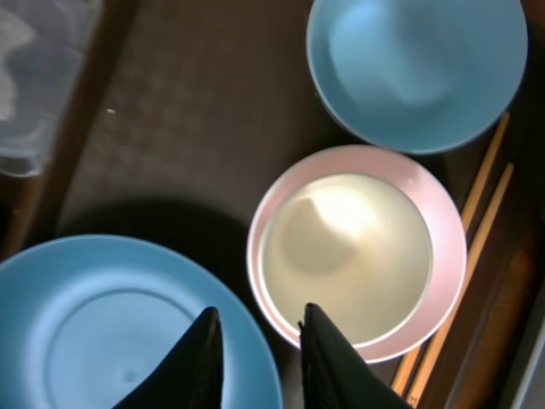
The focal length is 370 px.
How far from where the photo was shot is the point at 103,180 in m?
0.244

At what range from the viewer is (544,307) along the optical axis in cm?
23.3

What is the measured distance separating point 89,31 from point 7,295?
0.175m

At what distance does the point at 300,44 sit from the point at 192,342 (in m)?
0.225

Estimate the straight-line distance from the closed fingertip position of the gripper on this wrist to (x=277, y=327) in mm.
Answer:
115

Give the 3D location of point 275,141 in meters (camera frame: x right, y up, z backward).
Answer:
(0.002, 0.043, -0.250)

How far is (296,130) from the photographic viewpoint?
0.824ft

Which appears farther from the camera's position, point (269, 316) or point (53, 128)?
point (53, 128)

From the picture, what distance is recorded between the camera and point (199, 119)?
0.248m

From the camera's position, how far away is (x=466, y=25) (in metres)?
0.226

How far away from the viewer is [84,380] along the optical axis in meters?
0.243

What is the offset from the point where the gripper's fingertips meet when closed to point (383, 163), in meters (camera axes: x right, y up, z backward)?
(0.066, 0.057, -0.113)

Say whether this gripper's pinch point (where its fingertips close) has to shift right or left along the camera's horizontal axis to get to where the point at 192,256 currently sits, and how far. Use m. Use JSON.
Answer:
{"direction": "left", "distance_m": 0.050}

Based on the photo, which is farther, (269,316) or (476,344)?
(476,344)

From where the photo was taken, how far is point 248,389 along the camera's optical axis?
0.751 feet

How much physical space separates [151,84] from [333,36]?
124mm

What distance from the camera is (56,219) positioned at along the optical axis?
24.2cm

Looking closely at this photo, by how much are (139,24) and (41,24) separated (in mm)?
64

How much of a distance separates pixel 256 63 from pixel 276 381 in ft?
0.655

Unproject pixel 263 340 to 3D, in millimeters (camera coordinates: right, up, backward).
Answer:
(-5, -75, -204)

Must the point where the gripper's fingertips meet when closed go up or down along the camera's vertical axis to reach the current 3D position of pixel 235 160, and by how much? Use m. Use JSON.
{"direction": "up", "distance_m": 0.064}

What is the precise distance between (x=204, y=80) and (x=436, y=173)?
16.9cm

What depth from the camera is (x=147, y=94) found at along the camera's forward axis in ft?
0.806

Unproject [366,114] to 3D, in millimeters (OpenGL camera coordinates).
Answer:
(62, 60, -249)
